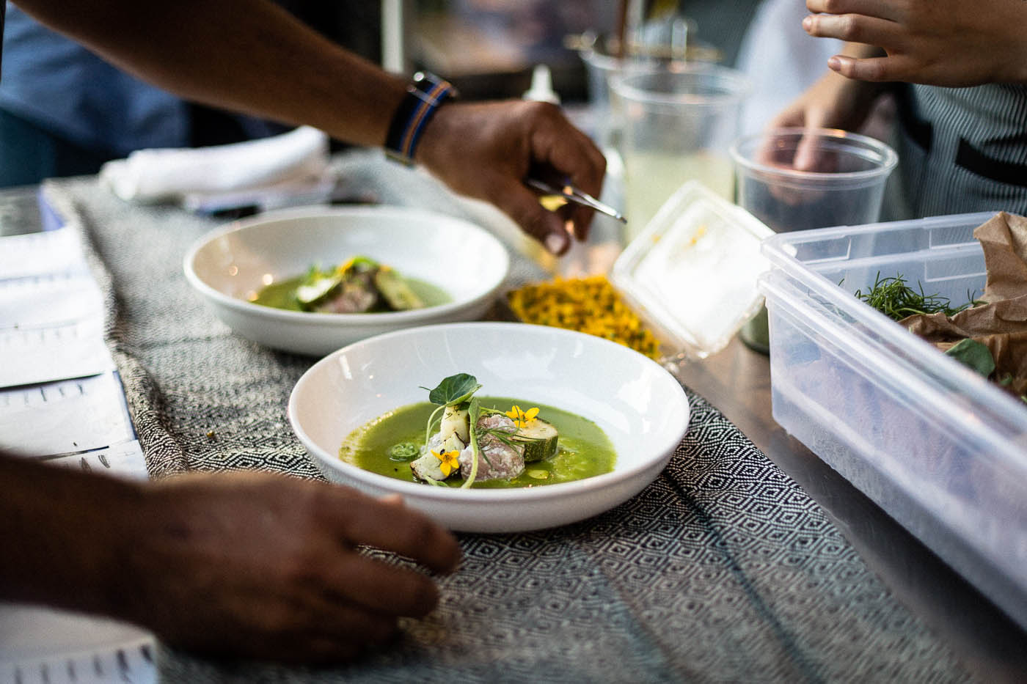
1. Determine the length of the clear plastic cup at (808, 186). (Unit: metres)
0.15 meters
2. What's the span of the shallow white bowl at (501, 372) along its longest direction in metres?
0.22 meters
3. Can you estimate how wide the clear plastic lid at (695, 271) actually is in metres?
0.10 meters
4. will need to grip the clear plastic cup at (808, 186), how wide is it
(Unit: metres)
0.10 meters
